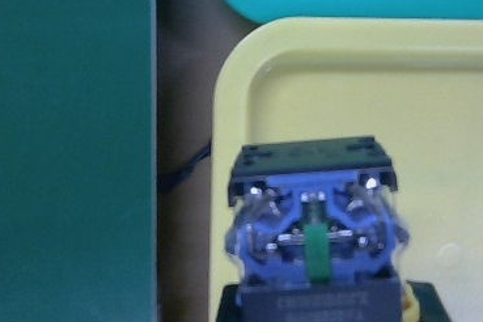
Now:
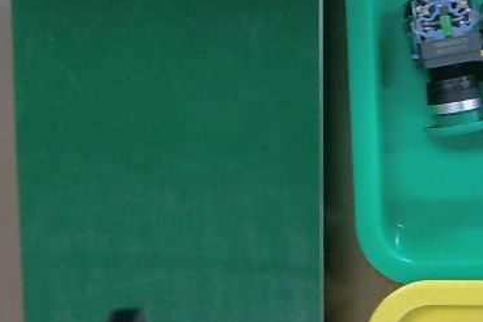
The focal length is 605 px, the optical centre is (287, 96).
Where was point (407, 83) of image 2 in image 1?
out of view
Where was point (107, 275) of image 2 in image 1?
out of view
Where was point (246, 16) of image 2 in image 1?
out of view
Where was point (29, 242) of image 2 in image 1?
out of view
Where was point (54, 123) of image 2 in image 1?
out of view
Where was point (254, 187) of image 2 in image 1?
out of view
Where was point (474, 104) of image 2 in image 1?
out of view
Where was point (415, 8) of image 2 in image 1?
out of view
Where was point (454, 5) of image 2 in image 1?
out of view
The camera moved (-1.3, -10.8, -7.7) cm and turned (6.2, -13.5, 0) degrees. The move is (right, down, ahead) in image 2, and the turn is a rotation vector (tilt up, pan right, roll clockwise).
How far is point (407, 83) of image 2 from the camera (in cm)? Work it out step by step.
Match in image 1: out of view, so can't triangulate
Estimated depth ≈ 35.8 cm
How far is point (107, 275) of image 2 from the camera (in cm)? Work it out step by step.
Match in image 1: out of view, so can't triangulate
Estimated depth ≈ 29.7 cm
